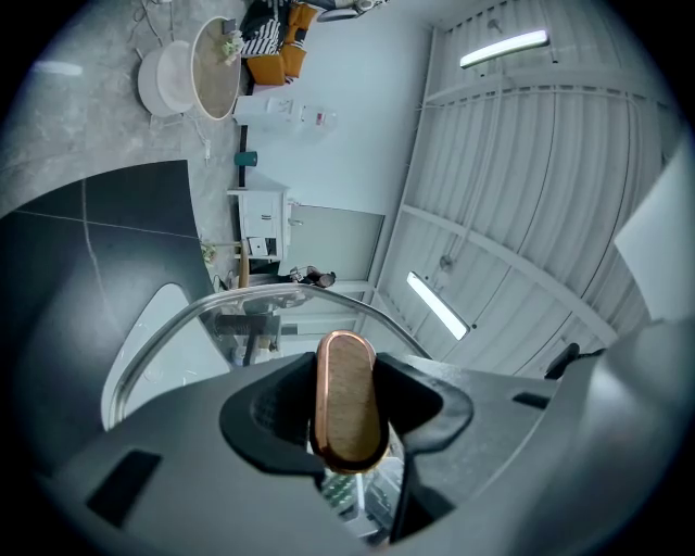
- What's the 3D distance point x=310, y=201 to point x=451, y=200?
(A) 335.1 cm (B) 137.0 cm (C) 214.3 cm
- (C)
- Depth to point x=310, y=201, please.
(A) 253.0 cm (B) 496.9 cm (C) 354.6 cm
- (A)
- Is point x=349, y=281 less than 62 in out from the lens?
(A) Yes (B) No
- (B)
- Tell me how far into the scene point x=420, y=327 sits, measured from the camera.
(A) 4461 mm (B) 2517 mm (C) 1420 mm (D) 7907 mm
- (B)
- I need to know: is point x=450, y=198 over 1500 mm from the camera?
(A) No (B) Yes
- (B)
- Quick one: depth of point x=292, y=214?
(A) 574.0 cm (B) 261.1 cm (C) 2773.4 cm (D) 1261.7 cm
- (B)
